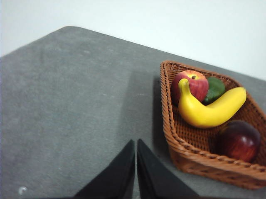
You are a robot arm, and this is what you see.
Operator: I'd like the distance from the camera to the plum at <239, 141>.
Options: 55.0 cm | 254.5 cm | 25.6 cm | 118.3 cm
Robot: 25.6 cm
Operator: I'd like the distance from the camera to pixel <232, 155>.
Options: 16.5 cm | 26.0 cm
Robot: 26.0 cm
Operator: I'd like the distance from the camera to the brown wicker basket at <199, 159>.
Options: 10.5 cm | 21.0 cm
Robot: 21.0 cm
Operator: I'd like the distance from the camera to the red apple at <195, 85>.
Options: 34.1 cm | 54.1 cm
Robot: 34.1 cm
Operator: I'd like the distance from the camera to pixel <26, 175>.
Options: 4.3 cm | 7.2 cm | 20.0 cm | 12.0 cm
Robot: 20.0 cm
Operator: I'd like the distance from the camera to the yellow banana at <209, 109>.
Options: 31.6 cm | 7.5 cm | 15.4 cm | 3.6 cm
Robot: 31.6 cm
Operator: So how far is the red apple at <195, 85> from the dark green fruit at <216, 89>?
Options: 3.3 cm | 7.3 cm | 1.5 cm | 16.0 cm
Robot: 7.3 cm
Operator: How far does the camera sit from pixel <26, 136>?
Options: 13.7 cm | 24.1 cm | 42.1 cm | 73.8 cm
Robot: 24.1 cm
